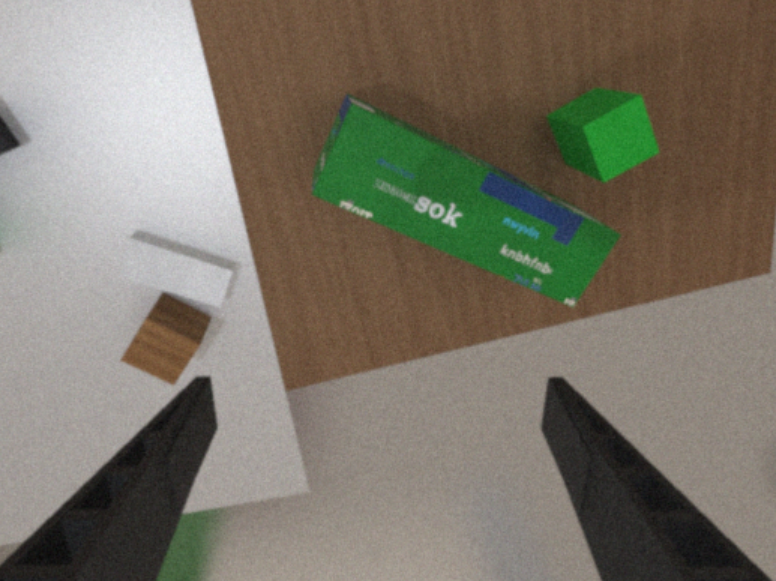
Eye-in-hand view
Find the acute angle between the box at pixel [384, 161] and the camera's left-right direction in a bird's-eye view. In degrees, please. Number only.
26
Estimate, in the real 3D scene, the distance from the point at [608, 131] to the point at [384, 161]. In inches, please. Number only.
6.2
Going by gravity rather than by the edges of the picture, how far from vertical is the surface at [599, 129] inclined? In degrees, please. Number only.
89
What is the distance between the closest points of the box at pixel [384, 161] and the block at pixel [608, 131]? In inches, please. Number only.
1.0
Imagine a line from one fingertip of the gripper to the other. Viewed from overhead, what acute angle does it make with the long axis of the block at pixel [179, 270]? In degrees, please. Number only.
23
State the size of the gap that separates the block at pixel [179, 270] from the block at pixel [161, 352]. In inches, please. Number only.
0.5
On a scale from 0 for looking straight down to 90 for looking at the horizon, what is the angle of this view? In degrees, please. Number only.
26
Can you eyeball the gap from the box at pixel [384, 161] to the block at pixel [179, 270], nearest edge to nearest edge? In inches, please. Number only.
4.0
